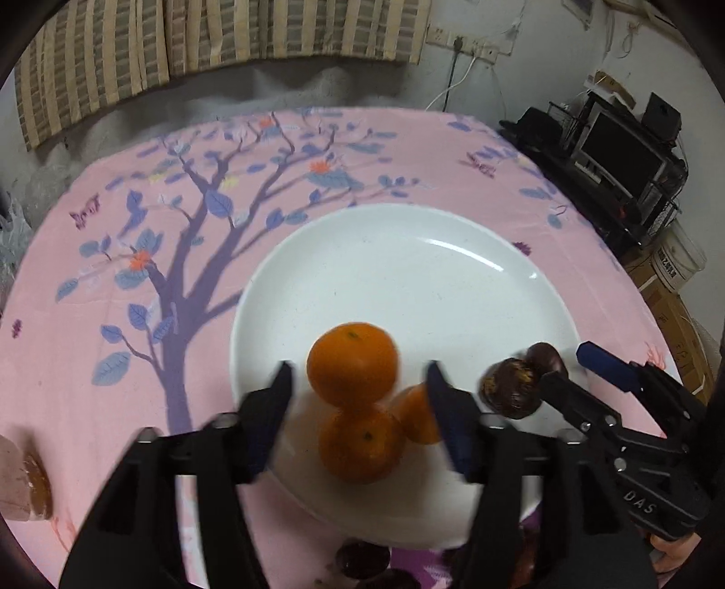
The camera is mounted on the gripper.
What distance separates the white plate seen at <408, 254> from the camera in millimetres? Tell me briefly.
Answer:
Looking through the camera, the white plate seen at <408, 254> is about 235 millimetres away.
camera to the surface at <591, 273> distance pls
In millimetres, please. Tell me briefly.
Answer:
In this image, the depth of the surface at <591, 273> is roughly 266 millimetres.
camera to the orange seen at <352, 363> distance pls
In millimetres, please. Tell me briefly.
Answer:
From the lens, the orange seen at <352, 363> is about 107 millimetres away.
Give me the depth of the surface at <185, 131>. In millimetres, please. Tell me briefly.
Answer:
From where the picture was taken, the surface at <185, 131> is about 372 millimetres away.
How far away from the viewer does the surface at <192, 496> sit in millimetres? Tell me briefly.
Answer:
The surface at <192, 496> lies at roughly 115 millimetres from the camera.
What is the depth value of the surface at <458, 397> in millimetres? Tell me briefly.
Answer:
The camera is separated from the surface at <458, 397> by 87 millimetres.
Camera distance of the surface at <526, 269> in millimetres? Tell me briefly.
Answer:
The estimated depth of the surface at <526, 269> from the camera is 221 millimetres.
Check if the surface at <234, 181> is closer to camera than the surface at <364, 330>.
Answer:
Nope
